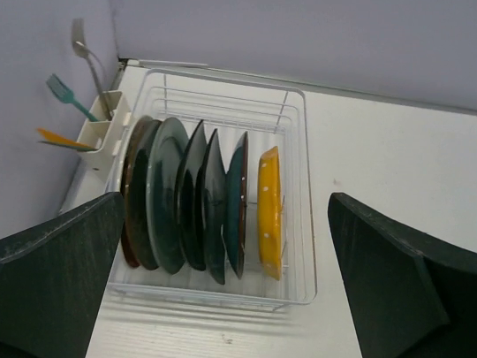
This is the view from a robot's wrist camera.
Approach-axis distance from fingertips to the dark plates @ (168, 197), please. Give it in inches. Approx. 6.0 in.
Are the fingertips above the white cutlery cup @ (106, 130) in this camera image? No.
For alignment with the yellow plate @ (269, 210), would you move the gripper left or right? Right.
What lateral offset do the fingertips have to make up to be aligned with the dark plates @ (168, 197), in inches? 3.3 in to the left.
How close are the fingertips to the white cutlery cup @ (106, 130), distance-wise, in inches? Approx. 17.4 in.
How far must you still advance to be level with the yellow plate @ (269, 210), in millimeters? Approx. 134 mm.
